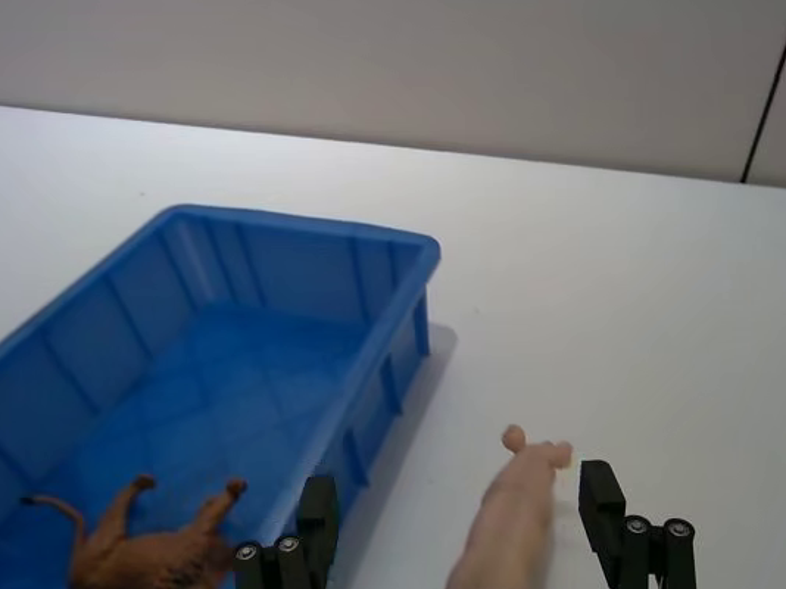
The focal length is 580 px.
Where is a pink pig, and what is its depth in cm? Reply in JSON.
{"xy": [498, 570], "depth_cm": 20.3}
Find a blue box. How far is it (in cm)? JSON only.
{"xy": [249, 343], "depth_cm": 36.2}
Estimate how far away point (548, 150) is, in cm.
52.8
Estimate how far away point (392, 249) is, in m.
0.32
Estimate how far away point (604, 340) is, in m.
0.35
